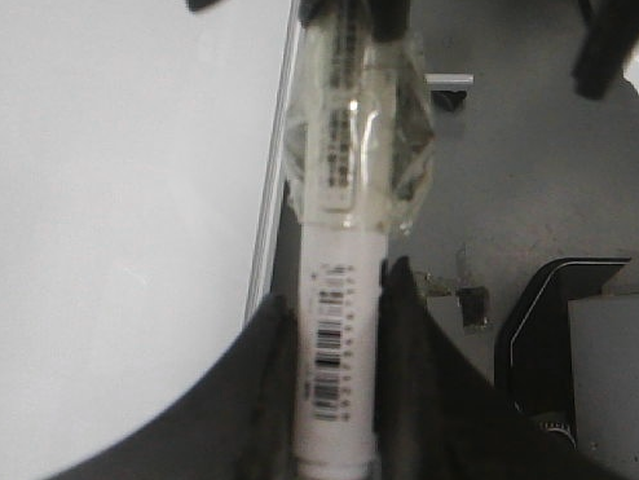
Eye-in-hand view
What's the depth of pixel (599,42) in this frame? 11.1 centimeters
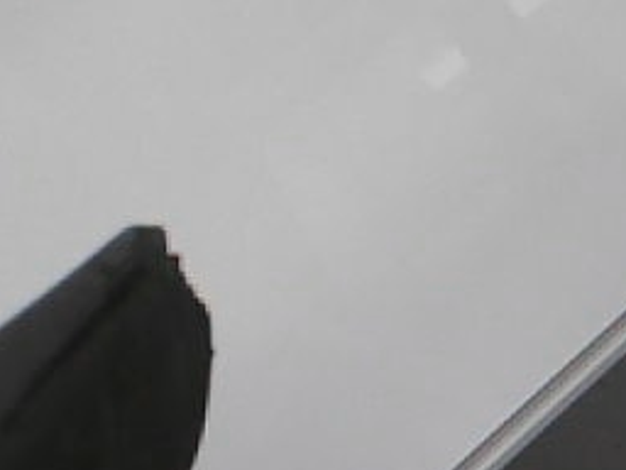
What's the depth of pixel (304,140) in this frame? 39.0 centimeters
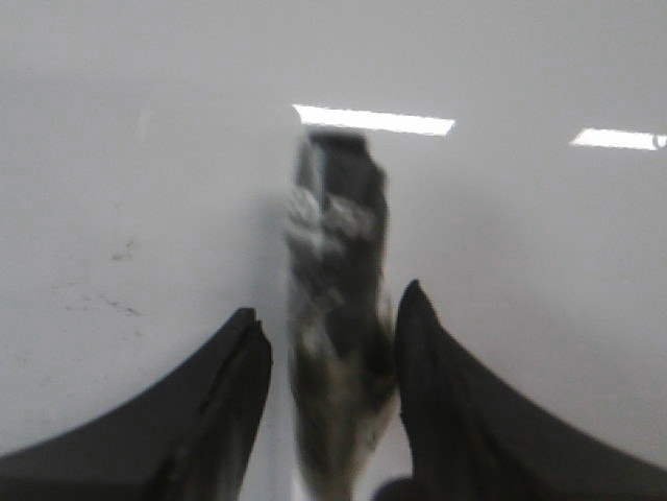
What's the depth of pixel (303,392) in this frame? 11.1 centimeters
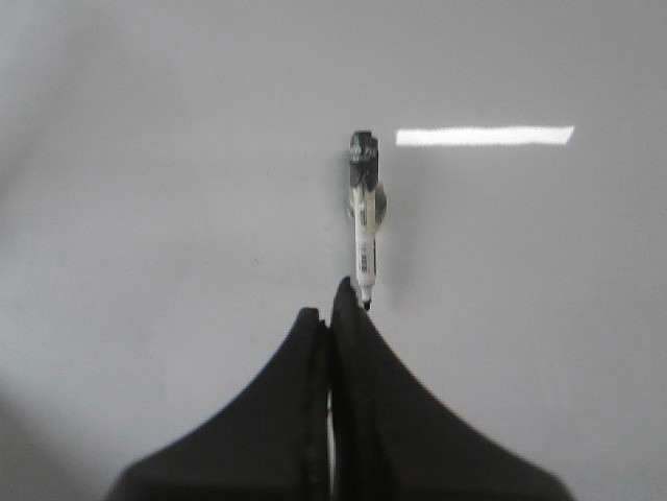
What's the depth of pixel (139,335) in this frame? 41.3 centimeters
